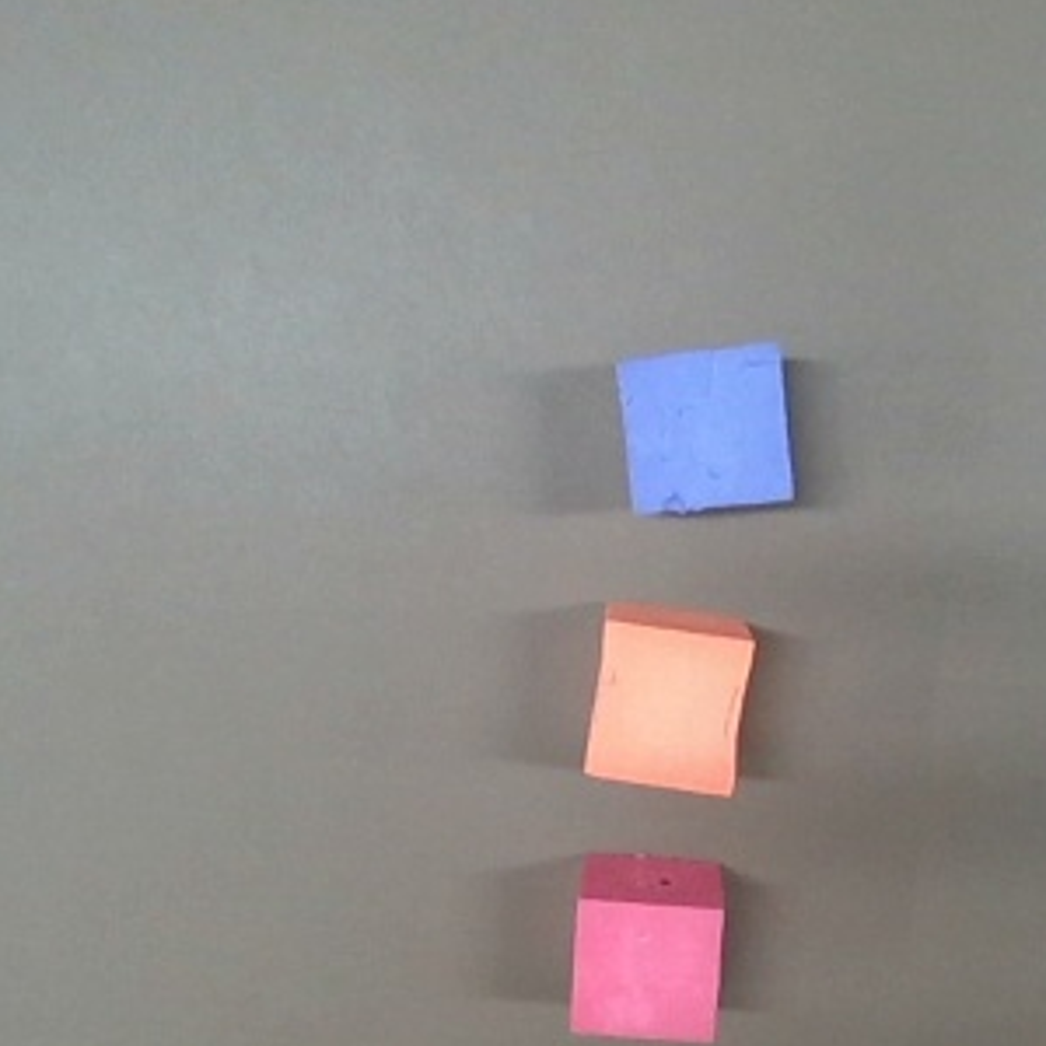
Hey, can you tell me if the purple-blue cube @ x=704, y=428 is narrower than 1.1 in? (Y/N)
N
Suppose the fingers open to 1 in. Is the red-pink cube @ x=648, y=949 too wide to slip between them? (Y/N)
Y
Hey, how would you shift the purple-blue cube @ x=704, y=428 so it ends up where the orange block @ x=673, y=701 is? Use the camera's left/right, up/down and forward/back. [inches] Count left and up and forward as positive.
(+0.4, -4.0, +0.9)
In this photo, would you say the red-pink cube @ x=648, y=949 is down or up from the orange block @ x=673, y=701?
down
